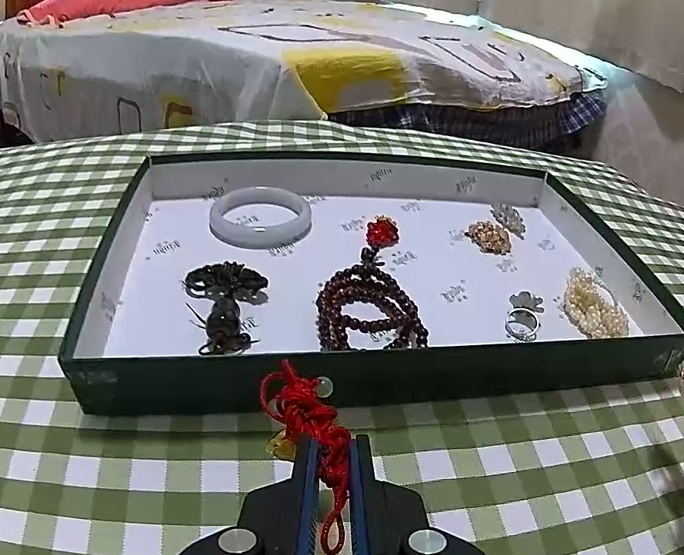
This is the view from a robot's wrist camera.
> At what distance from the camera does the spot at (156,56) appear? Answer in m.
0.675
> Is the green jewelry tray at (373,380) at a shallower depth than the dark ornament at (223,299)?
yes
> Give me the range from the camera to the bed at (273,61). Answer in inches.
20.9
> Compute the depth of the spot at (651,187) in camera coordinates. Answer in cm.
147.8
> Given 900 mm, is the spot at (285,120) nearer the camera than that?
yes
